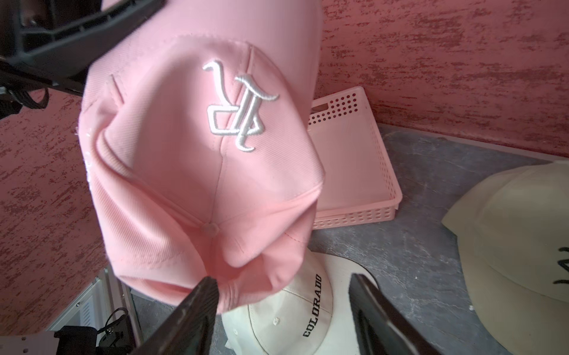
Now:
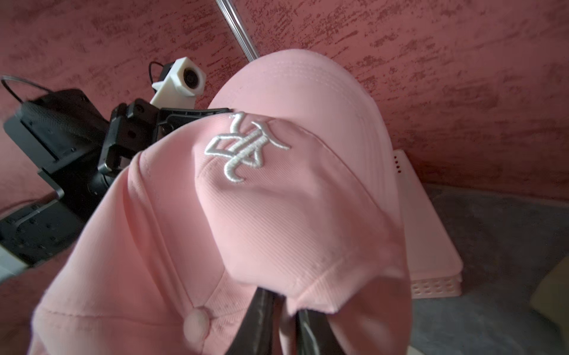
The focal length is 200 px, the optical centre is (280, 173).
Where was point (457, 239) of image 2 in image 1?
[397, 174]
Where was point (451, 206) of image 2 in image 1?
[396, 144]
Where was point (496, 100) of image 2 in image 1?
[459, 37]
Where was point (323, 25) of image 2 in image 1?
out of view
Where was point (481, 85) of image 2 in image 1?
[452, 18]
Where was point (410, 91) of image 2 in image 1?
[382, 16]
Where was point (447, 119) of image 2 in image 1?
[410, 55]
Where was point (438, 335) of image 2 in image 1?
[372, 251]
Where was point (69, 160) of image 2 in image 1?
out of view
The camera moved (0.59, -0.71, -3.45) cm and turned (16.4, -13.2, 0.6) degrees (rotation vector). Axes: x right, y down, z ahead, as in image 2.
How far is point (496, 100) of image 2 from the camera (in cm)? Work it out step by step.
Match in image 1: (459, 37)
Lens distortion: small, but non-square pixels can throw off triangulation
Estimated depth ≈ 33.5 cm
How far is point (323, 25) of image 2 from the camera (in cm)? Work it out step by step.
Match in image 1: out of view, so can't triangulate
Estimated depth ≈ 47.0 cm
